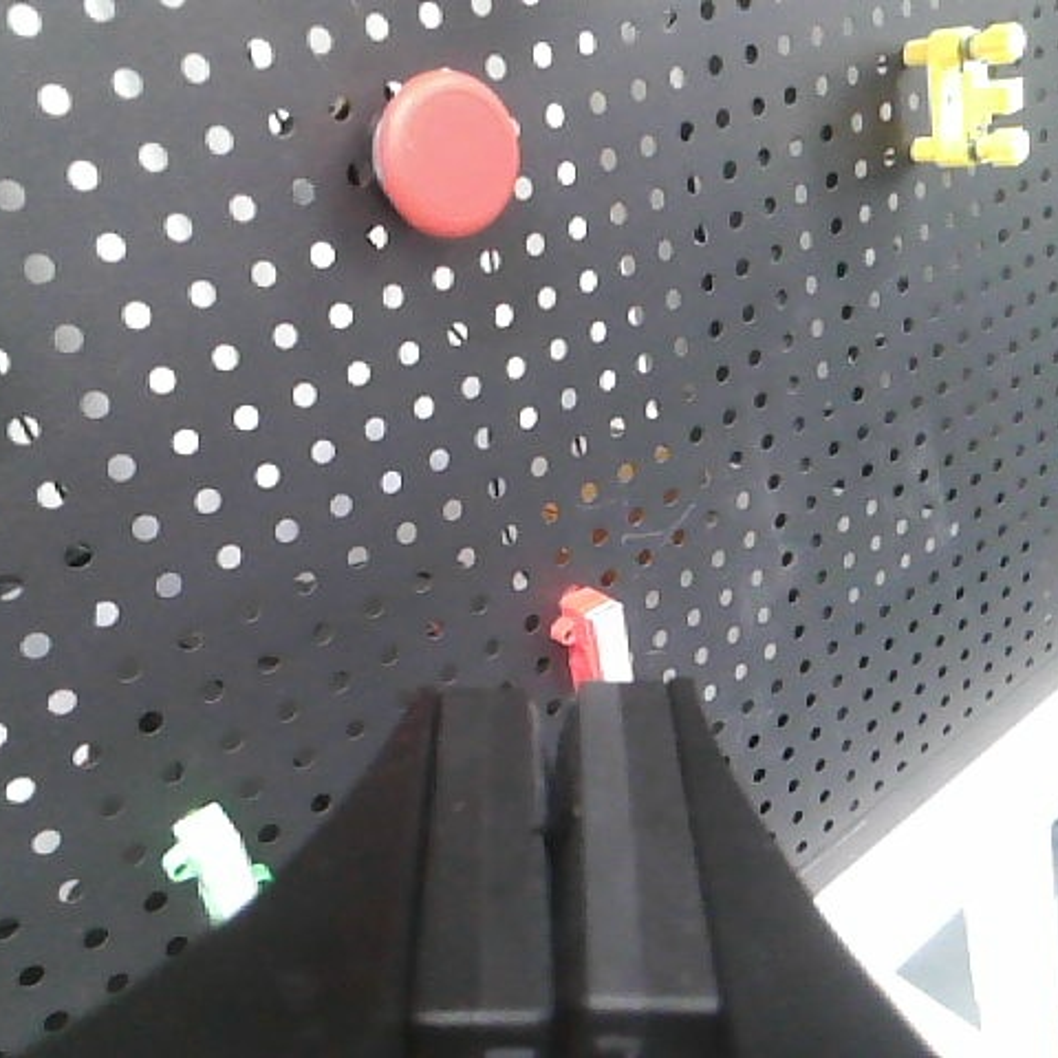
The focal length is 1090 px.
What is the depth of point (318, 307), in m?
0.28
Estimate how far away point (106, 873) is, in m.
0.28
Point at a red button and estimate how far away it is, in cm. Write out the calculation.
Location: (446, 137)
Endpoints: (447, 71), (447, 236)
Apparent size = 236 - 71 = 165 px
Actual size ≈ 3.7 cm
Depth = focal length · actual size / apparent size = 1090 · 3.7 / 165 = 24.4 cm
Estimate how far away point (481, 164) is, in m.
0.27
